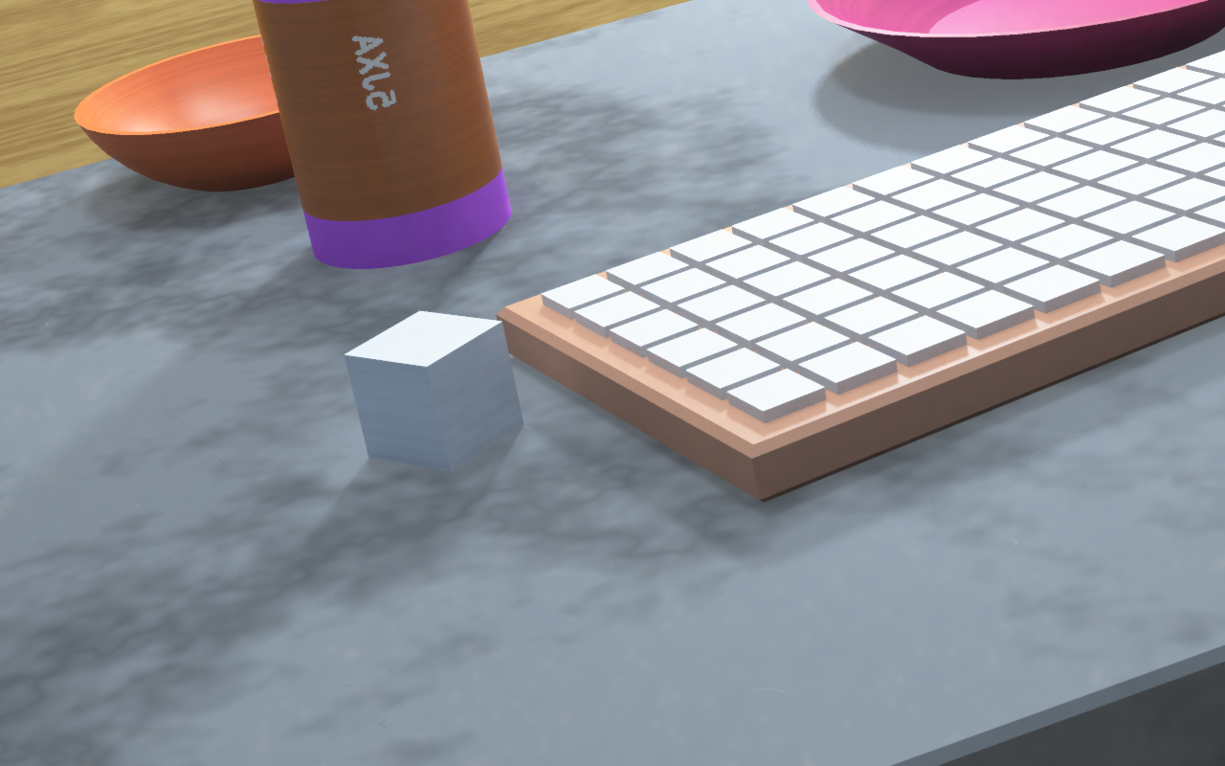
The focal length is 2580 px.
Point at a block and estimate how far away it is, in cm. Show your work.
Position in the image: (434, 390)
Edge pixels: (357, 410), (512, 372)
Span in pixels = √((512 − 357)² + (410 − 372)²) = 160 px
Real span ≈ 3.8 cm
Distance from the camera = focal length × real span / span in pixels = 2580 × 3.8 / 160 = 61.3 cm
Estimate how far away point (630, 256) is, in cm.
72.2
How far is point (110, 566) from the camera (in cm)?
59.2
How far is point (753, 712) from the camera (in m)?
0.479
